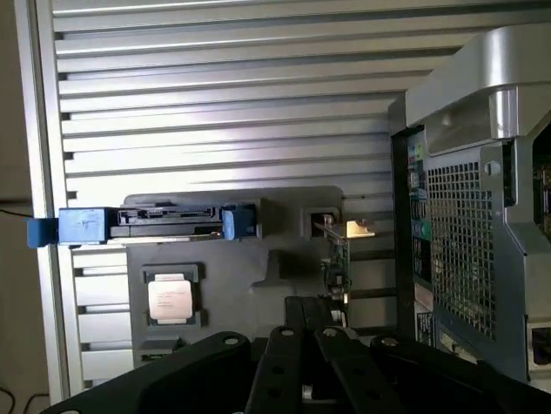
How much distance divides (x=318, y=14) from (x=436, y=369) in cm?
33.8

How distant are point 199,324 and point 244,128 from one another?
0.648 ft

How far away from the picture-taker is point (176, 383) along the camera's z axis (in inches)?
3.40

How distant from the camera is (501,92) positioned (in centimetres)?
18.1

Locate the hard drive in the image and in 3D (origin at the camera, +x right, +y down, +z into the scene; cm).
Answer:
[169,223], at (-5.9, 0.9, 19.1)

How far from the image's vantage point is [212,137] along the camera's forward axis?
34.3cm

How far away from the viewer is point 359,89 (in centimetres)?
33.8

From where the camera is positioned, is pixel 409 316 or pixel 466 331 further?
pixel 409 316

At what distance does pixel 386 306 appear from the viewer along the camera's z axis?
0.35m

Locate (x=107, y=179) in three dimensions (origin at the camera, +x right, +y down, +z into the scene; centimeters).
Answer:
(-17.1, -2.7, 34.6)

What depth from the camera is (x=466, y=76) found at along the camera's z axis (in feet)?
0.64

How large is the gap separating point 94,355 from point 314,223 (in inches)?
10.55

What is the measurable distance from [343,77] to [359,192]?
0.374ft

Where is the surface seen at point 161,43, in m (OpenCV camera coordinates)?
(-0.113, -0.163, 0.339)

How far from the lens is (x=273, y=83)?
33.9 cm

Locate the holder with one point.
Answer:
[256, 277]

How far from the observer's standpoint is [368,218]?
1.135ft

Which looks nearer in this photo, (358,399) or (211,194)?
(358,399)

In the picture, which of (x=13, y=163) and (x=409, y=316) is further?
(x=13, y=163)
